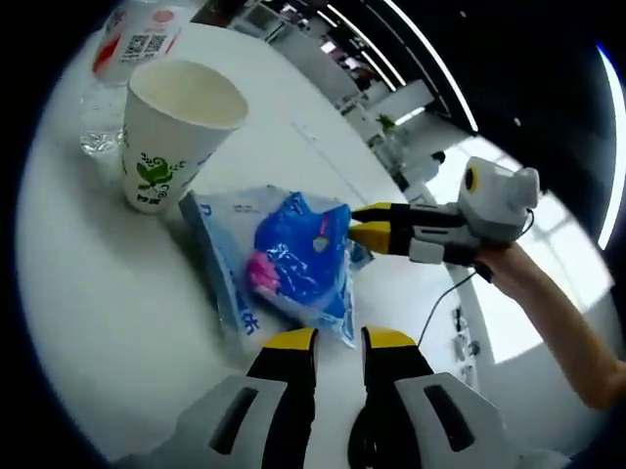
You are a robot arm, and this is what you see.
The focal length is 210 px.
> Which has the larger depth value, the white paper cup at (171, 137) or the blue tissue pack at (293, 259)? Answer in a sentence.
Checking the white paper cup at (171, 137) against the blue tissue pack at (293, 259), the farther from the camera turns out to be the blue tissue pack.
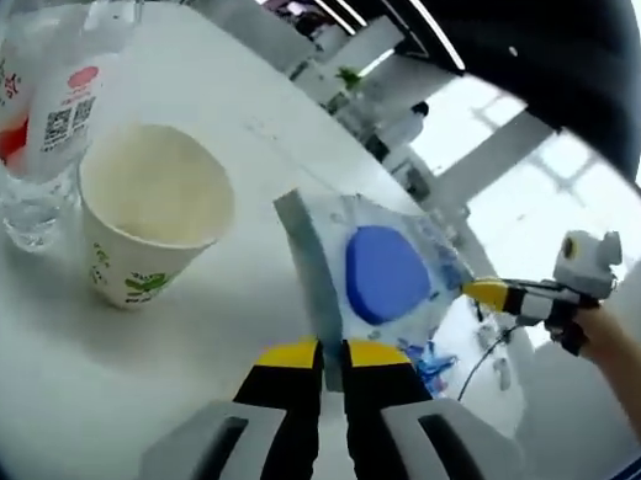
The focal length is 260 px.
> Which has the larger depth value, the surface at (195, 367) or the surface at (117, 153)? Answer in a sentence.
Checking the surface at (195, 367) against the surface at (117, 153), the farther from the camera turns out to be the surface at (195, 367).
